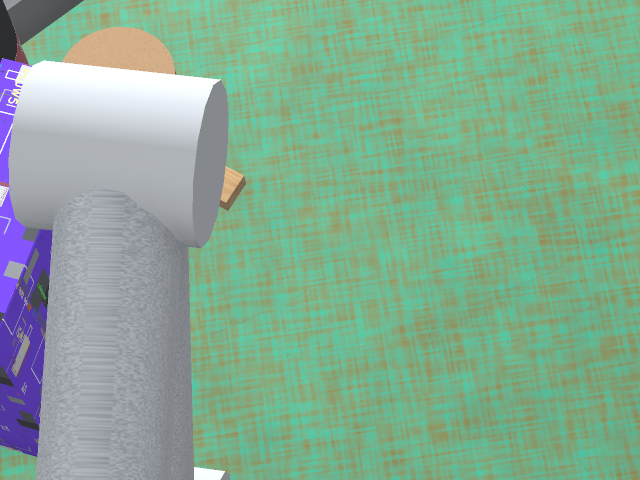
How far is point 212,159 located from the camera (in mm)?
836

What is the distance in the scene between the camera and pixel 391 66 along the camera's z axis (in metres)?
1.308

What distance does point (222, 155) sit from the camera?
0.860 m

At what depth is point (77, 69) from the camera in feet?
2.712

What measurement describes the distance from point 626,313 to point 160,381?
49.9cm

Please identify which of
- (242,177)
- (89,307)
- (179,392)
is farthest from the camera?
(242,177)

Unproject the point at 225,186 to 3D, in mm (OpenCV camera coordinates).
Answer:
(-65, -37, 1261)

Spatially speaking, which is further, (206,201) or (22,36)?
(22,36)

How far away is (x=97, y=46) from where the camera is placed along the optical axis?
52.19 inches

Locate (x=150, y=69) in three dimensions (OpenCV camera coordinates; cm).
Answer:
(-12.2, -12.2, 131.5)

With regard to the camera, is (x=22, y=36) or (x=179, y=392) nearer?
(x=179, y=392)

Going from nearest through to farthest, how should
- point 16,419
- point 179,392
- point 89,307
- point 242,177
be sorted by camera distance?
point 89,307, point 179,392, point 16,419, point 242,177

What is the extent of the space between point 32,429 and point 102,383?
368mm

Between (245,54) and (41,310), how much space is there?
0.318 metres

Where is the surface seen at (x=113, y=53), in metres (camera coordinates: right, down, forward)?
(-0.149, -0.135, 1.322)

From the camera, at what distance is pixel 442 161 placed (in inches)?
50.14

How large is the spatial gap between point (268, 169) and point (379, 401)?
0.189 metres

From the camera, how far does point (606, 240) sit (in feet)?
4.070

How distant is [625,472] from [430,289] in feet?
0.584

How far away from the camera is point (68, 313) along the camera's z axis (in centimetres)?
79.8

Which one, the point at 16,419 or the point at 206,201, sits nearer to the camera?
the point at 206,201

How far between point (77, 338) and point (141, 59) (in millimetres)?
554

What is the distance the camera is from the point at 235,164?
1.283 m
